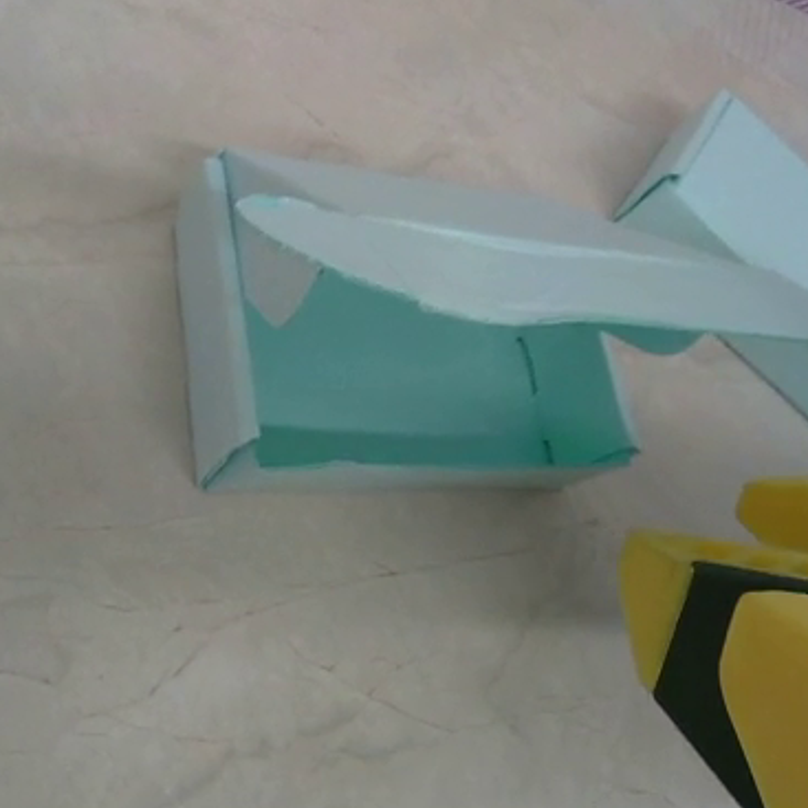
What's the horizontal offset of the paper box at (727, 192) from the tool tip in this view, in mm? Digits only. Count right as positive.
+212

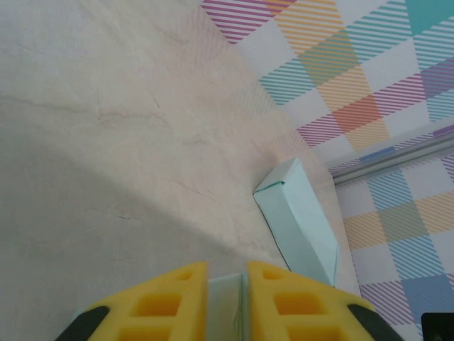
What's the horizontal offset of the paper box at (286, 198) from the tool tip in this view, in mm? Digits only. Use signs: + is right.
+68

